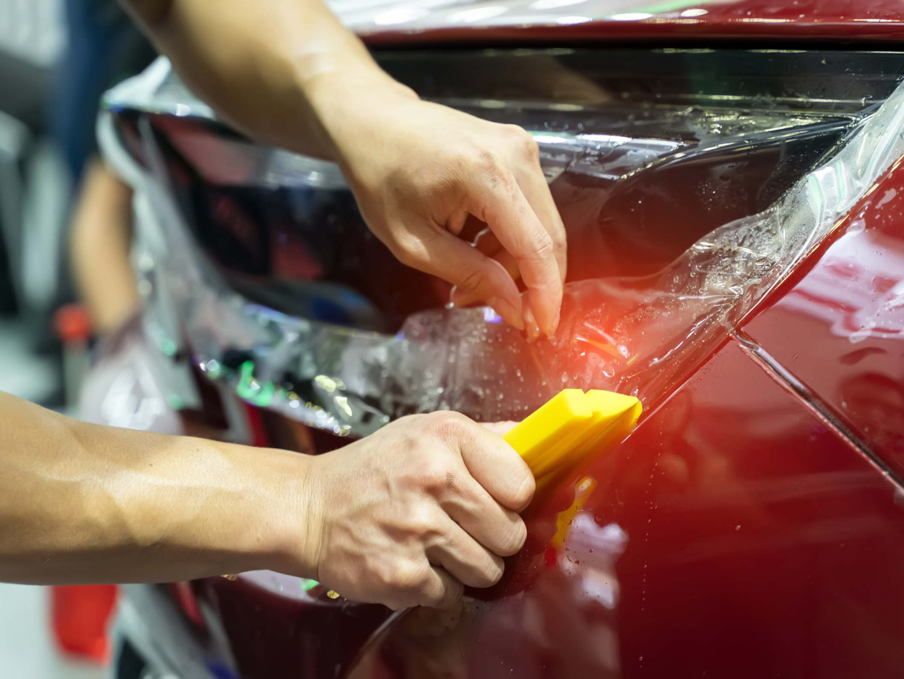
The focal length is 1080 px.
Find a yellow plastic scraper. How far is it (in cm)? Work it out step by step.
Location: (573, 428)
Opposite edges: (515, 449), (639, 402)
Apparent size = sqrt((639 - 515)^2 + (449 - 402)^2) = 133 px
Physical size ≈ 8.5 cm
Depth = focal length * physical size / apparent size = 1080 * 8.5 / 133 = 69.0 cm
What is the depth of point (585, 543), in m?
0.682
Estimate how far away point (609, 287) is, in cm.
83.4
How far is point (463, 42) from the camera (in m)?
1.008
